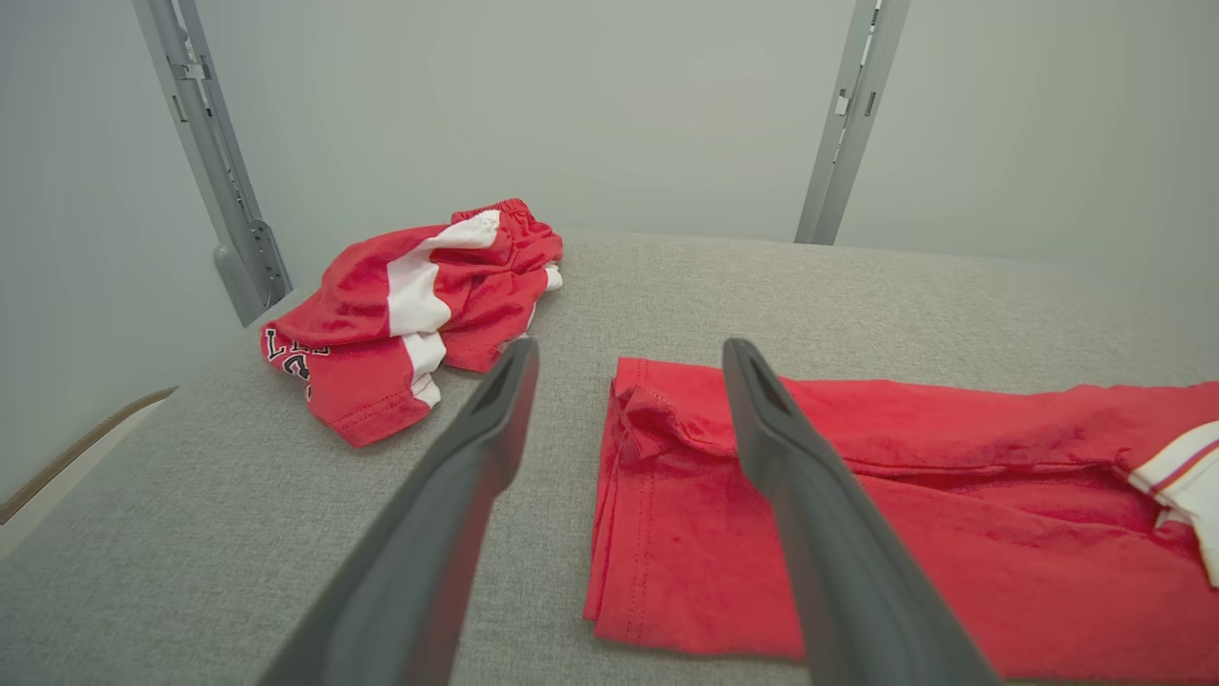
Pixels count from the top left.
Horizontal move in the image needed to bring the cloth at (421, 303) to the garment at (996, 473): right.
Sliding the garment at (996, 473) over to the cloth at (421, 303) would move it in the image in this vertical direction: up.
